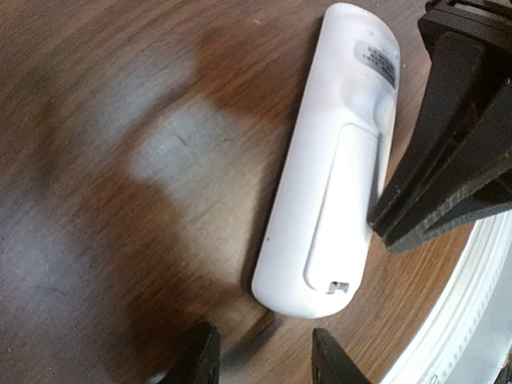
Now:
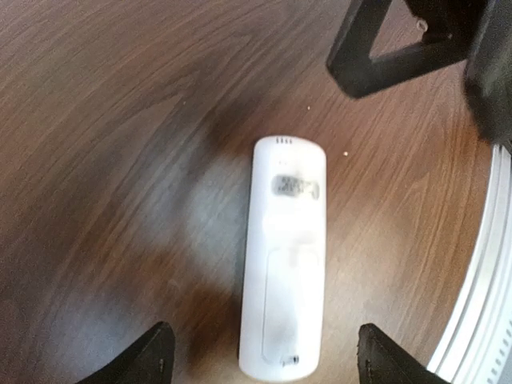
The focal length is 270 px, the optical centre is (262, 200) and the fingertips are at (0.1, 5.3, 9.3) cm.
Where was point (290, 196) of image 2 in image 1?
[374, 70]
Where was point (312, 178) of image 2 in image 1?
[393, 63]
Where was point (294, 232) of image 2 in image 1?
[372, 112]
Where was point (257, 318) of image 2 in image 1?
[308, 213]
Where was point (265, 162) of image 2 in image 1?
[347, 23]
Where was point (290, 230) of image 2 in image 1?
[369, 108]
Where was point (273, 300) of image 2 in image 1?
[336, 193]
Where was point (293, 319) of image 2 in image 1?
[355, 229]
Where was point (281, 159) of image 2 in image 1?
[367, 27]
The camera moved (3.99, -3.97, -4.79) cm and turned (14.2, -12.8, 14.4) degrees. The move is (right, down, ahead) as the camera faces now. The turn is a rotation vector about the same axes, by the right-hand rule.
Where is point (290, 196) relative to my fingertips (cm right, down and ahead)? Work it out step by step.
Same point in image 1: (374, 70)
Lens distortion: significant, but it mostly cancels in the depth
Without the rotation = (374, 70) rotated by (-14.2, 12.8, -14.4) degrees = (407, 105)
Shift in x = 407 - 290 = 117 px
Pixels from centre = 407 - 262 = 145 px
Depth = (focal length * move right - pixels from centre * move ahead) / shift = (270 * 3.99 - 145 * (-4.79)) / 117 = (1077.3 - (-694.55)) / 117 = 1771.85 / 117 = 15.1 cm
Right of the camera = (x - centre x) * depth / focal length = (290 - 262) * 15.1 / 270 = 1.6 cm
Down from the camera = (y - centre y) * depth / focal length = (196 - 200) * 15.1 / 270 = -0.2 cm
Offset = (right, down, depth) - fingertips = (1.6, -0.2, 15.1) - (0.1, 5.3, 9.3) = (1.5, -5.5, 5.8) cm
Would the fingertips close on that exact spot? no
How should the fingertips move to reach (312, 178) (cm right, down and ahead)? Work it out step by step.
Same point in image 1: (393, 63)
Lens distortion: too large to triangulate
Estimated depth ~ 14.8 cm
Right of the camera = (x - centre x) * depth / focal length = (312 - 262) * 14.8 / 270 = 2.7 cm
Down from the camera = (y - centre y) * depth / focal length = (178 - 200) * 14.8 / 270 = -1.2 cm
Offset = (right, down, depth) - fingertips = (2.7, -1.2, 14.8) - (0.1, 5.3, 9.3) = (2.6, -6.5, 5.5) cm
Would the fingertips close on that exact spot? no
